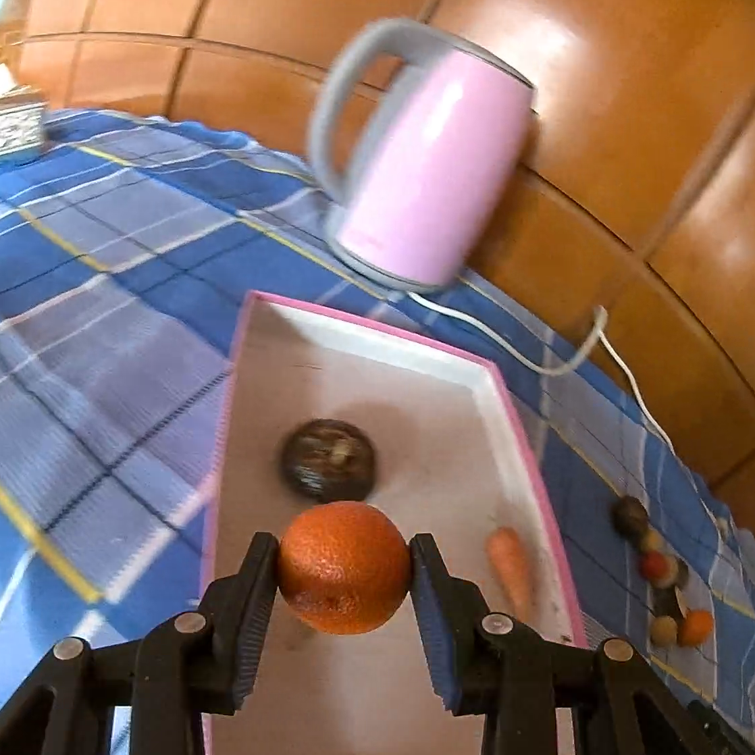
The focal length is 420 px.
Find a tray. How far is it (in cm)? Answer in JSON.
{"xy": [506, 402], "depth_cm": 27.6}
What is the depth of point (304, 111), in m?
0.460
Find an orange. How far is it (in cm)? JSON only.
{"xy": [342, 566], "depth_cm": 9.5}
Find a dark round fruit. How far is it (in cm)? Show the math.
Position in the image: (329, 459)
Opposite edges: (278, 461), (376, 461)
Size in pixels = 376 - 278 = 98 px
Real size ≈ 4.7 cm
Distance = focal length · real size / size in pixels = 420 · 4.7 / 98 = 20.1 cm
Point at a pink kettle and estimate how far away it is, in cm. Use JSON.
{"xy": [425, 172], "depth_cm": 28.5}
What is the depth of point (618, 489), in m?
0.339
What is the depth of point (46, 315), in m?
0.205
